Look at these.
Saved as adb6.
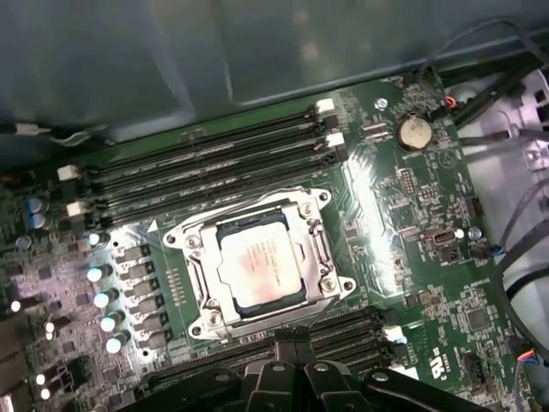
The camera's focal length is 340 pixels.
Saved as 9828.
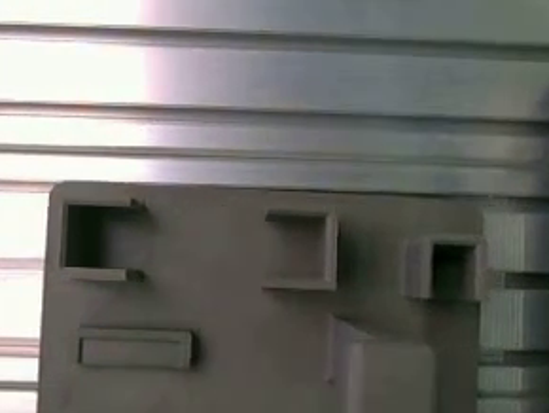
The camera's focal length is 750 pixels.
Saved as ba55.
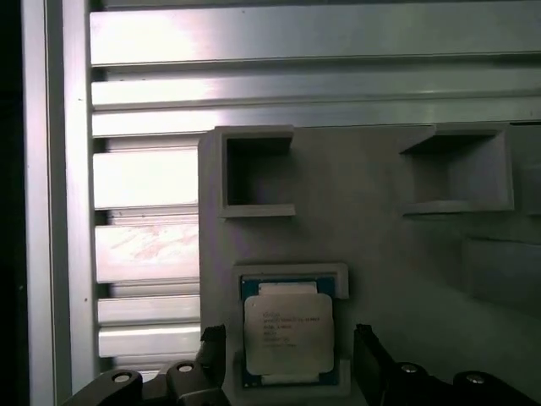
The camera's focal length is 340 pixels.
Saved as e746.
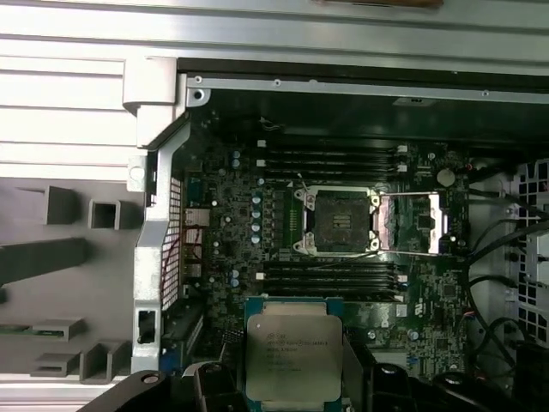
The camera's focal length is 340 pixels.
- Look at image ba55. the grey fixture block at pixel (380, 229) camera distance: 18 cm
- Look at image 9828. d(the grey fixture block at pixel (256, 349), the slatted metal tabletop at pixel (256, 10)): 17 cm
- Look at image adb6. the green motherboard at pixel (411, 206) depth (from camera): 21 cm
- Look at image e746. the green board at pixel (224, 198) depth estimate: 36 cm
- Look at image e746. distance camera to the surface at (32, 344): 36 cm
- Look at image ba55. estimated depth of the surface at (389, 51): 19 cm
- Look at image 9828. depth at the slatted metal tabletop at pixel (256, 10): 39 cm
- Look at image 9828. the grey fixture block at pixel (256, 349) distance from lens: 37 cm
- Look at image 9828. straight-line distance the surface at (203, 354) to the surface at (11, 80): 17 cm
